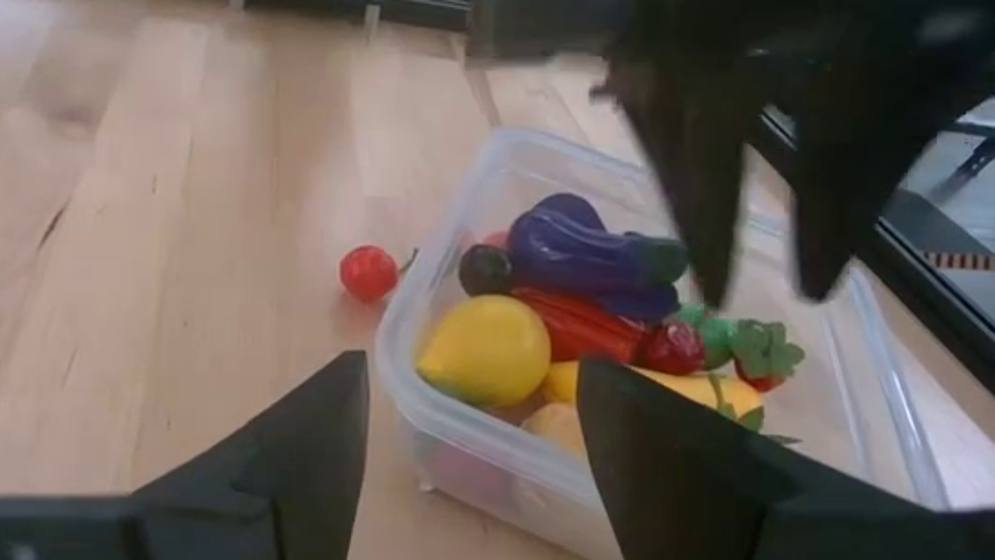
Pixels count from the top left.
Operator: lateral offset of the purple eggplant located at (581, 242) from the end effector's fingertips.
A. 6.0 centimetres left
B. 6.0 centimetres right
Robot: B. 6.0 centimetres right
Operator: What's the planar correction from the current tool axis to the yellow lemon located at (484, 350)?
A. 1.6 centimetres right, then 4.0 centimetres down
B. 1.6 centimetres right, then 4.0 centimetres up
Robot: A. 1.6 centimetres right, then 4.0 centimetres down
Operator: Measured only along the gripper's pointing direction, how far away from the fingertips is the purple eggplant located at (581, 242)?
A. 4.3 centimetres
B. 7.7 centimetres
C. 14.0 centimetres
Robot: C. 14.0 centimetres
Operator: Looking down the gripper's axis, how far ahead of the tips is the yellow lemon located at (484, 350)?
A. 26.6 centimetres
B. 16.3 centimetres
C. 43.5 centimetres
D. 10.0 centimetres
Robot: D. 10.0 centimetres
